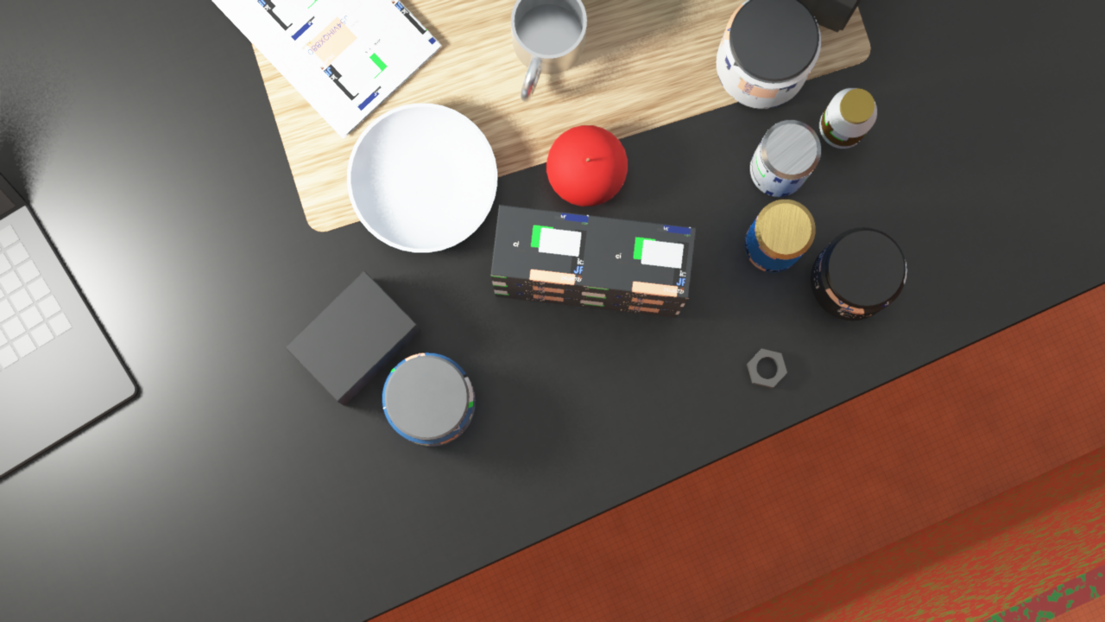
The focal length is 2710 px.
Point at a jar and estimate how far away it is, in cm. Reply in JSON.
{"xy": [767, 52], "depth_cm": 237.7}
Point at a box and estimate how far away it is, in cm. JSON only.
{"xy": [353, 339], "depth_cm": 241.7}
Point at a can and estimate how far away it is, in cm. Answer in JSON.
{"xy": [785, 158], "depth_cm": 238.0}
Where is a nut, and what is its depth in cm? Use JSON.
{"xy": [778, 362], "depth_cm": 248.3}
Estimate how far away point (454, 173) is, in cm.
250.6
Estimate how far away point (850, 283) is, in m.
2.389
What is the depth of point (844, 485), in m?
3.350
